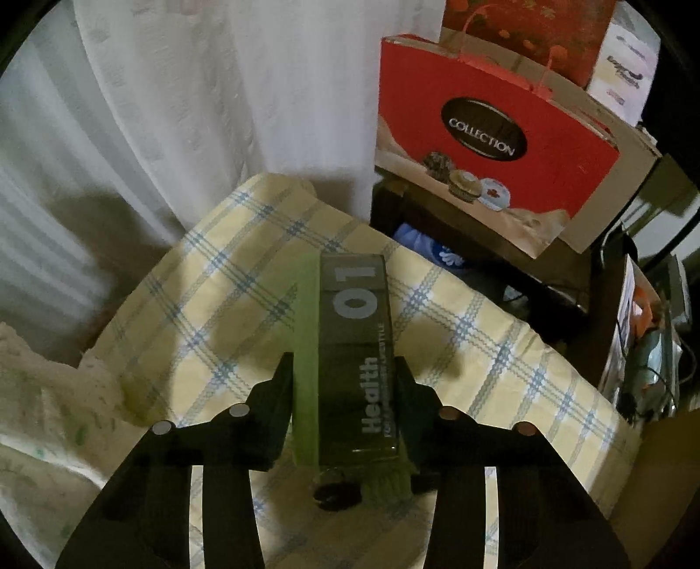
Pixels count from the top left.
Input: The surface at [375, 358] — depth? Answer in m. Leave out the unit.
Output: 0.103
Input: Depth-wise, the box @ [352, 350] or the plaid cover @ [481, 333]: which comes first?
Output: box
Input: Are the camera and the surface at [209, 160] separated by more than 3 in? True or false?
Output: true
